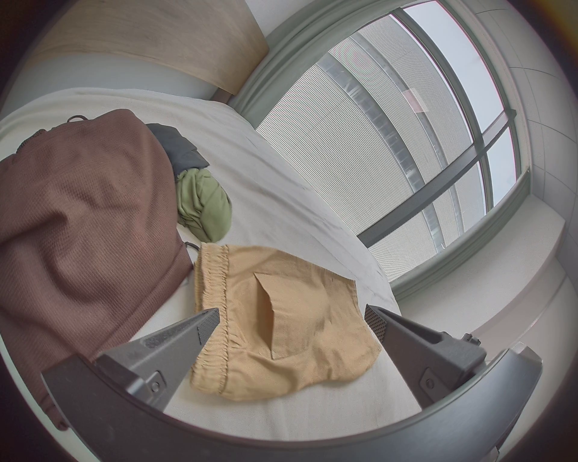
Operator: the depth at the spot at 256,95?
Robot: Approx. 31 inches
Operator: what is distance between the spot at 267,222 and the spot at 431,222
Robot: Approx. 65 inches
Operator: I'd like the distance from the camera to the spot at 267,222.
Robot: Approx. 15 inches
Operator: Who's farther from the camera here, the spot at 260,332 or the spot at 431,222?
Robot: The spot at 431,222
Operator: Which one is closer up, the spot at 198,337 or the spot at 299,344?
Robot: The spot at 198,337
